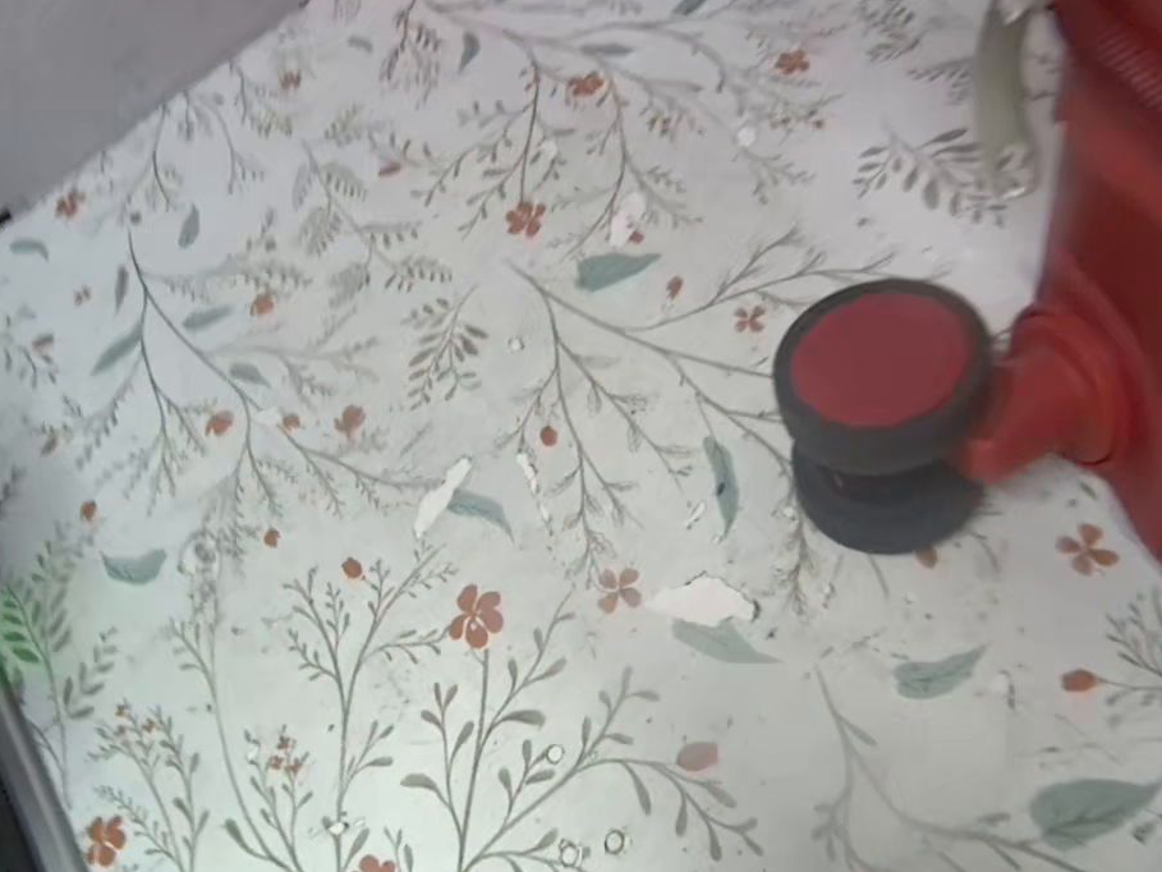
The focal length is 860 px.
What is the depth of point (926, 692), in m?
0.235
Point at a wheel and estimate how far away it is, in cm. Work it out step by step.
Pixel: (889, 354)
Endpoints: (776, 392), (993, 363)
Apparent span = √((993 − 776)² + (392 − 363)²) = 219 px
Real span ≈ 5.5 cm
Distance from the camera = focal length × real span ÷ apparent span = 860 × 5.5 ÷ 219 = 21.6 cm
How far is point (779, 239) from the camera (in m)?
0.325
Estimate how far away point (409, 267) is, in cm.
37.1
